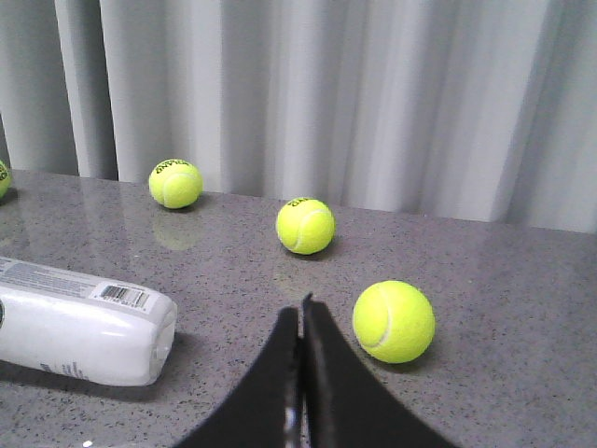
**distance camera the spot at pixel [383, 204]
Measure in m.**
0.669 m.

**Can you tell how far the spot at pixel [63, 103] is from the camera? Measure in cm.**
69.8 cm.

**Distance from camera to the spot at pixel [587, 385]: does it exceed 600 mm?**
Nope.

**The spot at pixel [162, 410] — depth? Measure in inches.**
12.8 in.

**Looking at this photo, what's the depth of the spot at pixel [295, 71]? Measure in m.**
0.610 m.

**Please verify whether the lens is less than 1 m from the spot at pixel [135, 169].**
Yep.

